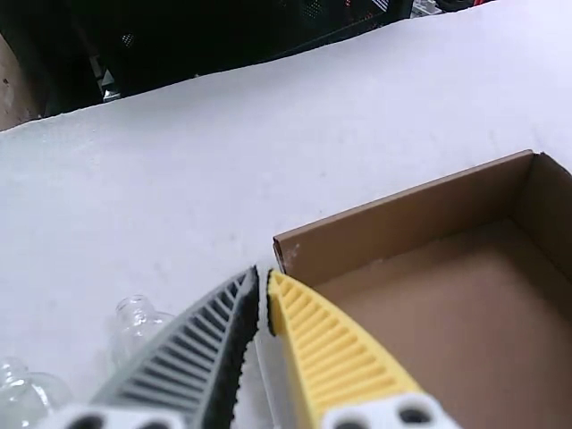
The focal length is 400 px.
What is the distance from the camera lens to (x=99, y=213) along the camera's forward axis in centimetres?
30.2

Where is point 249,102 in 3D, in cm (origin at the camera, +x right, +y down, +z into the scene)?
(-3.3, -10.9, 38.7)

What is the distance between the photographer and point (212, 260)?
0.860ft

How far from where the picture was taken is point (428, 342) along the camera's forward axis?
20.8cm

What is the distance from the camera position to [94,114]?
0.396 m

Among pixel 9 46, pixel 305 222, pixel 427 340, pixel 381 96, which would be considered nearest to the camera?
pixel 427 340

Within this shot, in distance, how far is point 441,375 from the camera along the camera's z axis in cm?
19.7

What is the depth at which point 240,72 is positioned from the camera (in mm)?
427

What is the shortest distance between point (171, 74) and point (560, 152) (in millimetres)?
405

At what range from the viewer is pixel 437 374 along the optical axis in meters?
0.197

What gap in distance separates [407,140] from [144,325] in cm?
23.8

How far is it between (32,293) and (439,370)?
0.245m

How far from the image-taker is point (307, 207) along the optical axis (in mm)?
286

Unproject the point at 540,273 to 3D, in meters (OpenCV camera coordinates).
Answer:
(0.145, 0.032, 0.229)

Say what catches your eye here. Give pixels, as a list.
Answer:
- open-necked clear bottle (137, 320)

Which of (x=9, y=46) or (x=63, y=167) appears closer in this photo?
(x=63, y=167)

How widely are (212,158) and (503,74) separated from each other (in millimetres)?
282

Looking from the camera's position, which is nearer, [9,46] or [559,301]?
[559,301]
